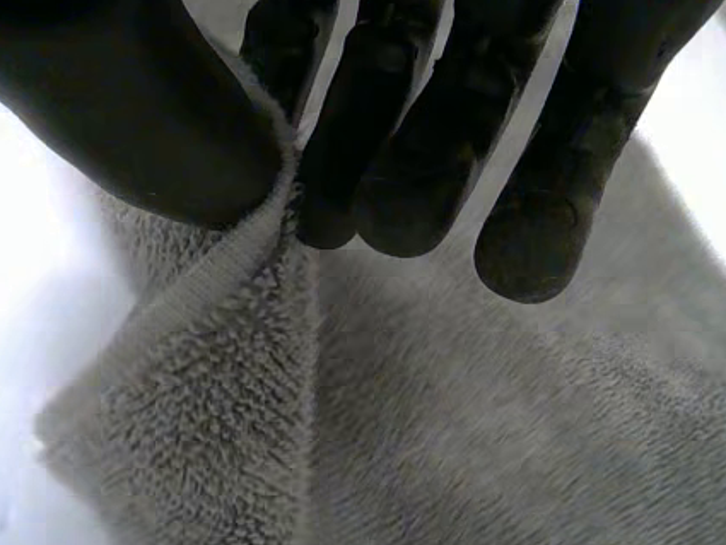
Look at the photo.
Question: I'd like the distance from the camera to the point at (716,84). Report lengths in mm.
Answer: 575

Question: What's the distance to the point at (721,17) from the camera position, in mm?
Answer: 657

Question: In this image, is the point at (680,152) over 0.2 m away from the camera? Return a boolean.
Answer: True

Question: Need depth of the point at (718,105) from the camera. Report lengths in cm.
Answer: 55.7

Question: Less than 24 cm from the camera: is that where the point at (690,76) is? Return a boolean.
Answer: False

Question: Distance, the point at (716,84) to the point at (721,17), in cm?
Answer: 12.6

